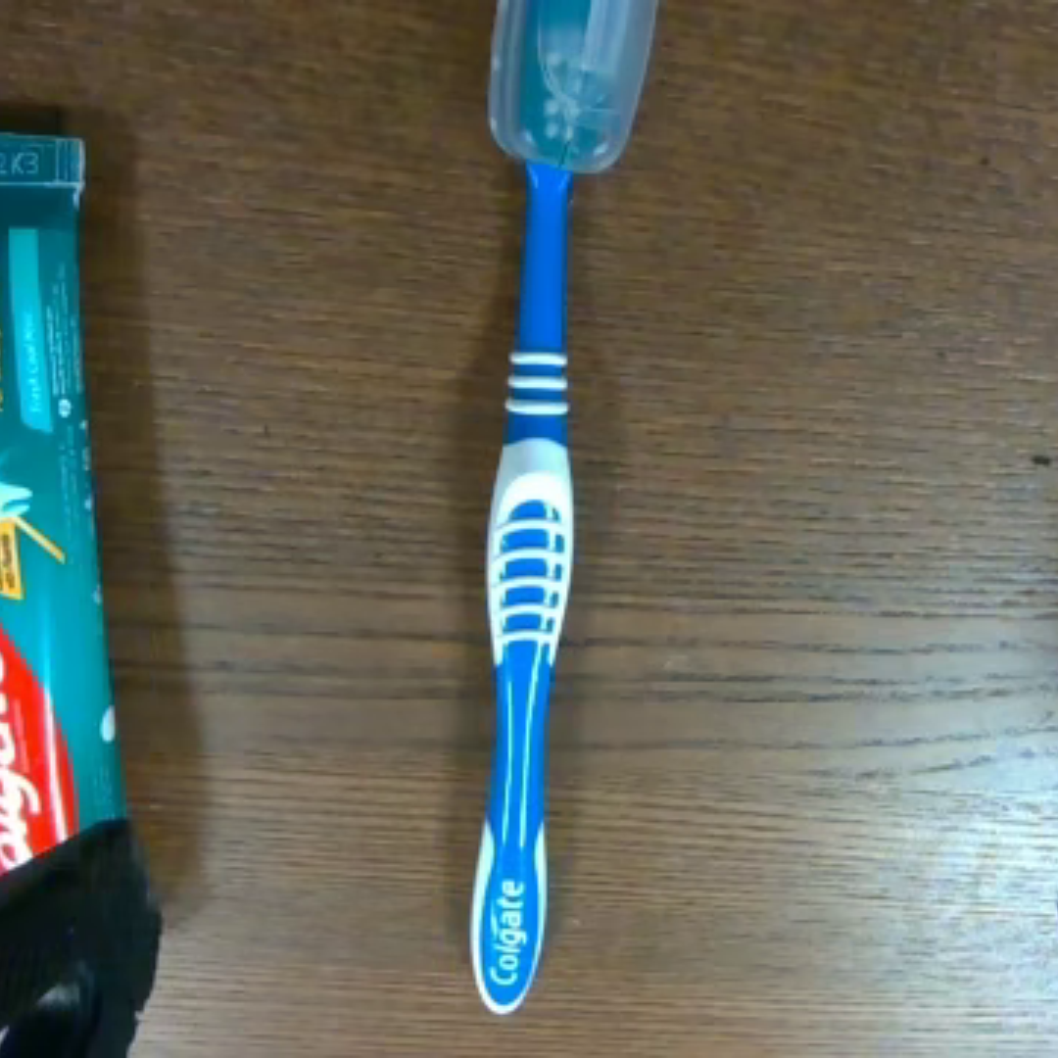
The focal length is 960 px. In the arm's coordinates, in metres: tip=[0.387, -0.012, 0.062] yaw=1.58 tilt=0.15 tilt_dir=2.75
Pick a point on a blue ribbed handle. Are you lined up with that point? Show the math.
Blue ribbed handle: at (533, 509)
Where the gripper would land: (594, 599)
Offset right in the picture ≈ -0.010 m
Offset up in the picture ≈ 0.020 m
Picture right, in the arm's axes = (cos(yaw), sin(yaw)) = (cos(1.58), sin(1.58)) = (-0.009, 1.000)
Picture up, in the arm's axes = (-sin(yaw), cos(yaw)) = (-1.000, -0.009)
Move = offset right * picture right + offset up * picture up = -0.010 * (-0.009, 1.000) + 0.020 * (-1.000, -0.009) = (-0.020, -0.010) m
Target = tip + move = (0.387, -0.012) + (-0.020, -0.010) = (0.367, -0.022) m
Distance to move = sqrt((-0.020)^2 + (-0.010)^2) = 0.022 m
Lined up (within 0.02 m)? 0.022 >= 0.02, so no
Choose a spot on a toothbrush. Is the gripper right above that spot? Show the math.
Toothbrush: at (592, 104)
Where the gripper would land: (594, 599)
Offset right in the picture ≈ -0.001 m
Offset up in the picture ≈ 0.075 m
Picture right, in the arm's axes = (cos(yaw), sin(yaw)) = (cos(1.58), sin(1.58)) = (-0.009, 1.000)
Picture up, in the arm's axes = (-sin(yaw), cos(yaw)) = (-1.000, -0.009)
Move = offset right * picture right + offset up * picture up = -0.001 * (-0.009, 1.000) + 0.075 * (-1.000, -0.009) = (-0.075, -0.002) m
Target = tip + move = (0.387, -0.012) + (-0.075, -0.002) = (0.312, -0.014) m
Distance to move = sqrt((-0.075)^2 + (-0.002)^2) = 0.075 m
Lined up (within 0.02 m)? 0.075 >= 0.02, so no
